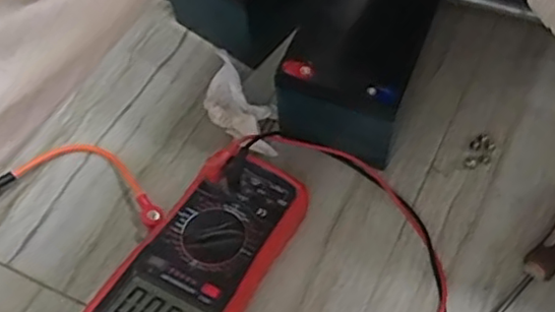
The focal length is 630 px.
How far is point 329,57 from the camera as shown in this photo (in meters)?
0.577

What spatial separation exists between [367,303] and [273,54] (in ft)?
0.876

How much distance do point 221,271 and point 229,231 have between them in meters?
0.032

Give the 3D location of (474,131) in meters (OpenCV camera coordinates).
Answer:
(0.188, -0.023, 0.581)

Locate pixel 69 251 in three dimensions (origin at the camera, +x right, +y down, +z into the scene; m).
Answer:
(-0.169, 0.080, 0.549)

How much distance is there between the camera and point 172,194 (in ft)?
1.861

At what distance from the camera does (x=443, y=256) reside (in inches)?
20.71

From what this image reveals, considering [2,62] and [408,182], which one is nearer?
[2,62]

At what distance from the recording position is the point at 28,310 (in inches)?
20.77

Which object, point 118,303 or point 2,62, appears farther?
point 118,303

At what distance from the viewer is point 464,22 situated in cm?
65.6

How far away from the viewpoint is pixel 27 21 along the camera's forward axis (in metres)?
0.227

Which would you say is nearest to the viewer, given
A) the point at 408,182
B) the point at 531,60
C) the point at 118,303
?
the point at 118,303

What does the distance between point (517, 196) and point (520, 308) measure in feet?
0.342

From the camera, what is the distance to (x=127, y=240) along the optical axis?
554mm

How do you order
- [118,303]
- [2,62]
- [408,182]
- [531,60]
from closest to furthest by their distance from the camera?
[2,62], [118,303], [408,182], [531,60]

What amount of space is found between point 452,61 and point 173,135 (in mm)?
285

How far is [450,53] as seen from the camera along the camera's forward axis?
0.631m

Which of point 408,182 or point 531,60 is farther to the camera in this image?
point 531,60

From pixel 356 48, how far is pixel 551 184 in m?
0.218

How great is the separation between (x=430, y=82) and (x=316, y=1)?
0.142 m

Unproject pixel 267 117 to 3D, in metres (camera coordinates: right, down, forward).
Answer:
(-0.006, -0.035, 0.589)

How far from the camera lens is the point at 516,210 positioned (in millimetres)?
542
